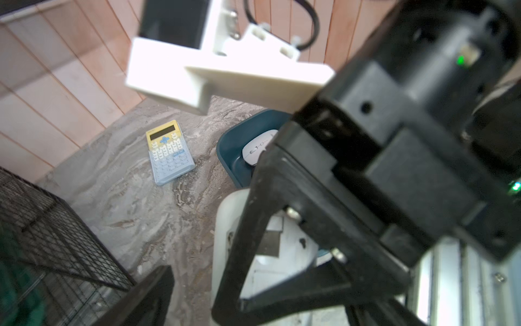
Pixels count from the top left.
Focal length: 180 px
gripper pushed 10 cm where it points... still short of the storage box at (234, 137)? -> Yes.
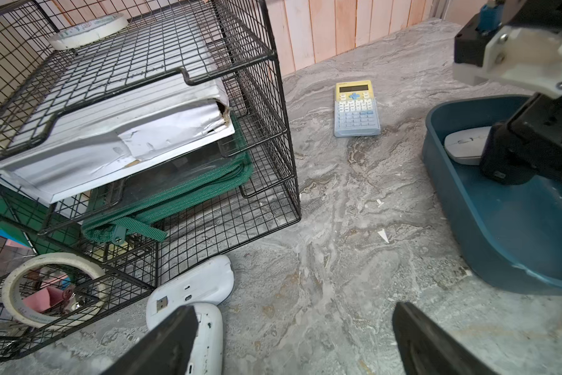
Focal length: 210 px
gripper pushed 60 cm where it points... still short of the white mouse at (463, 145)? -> No.
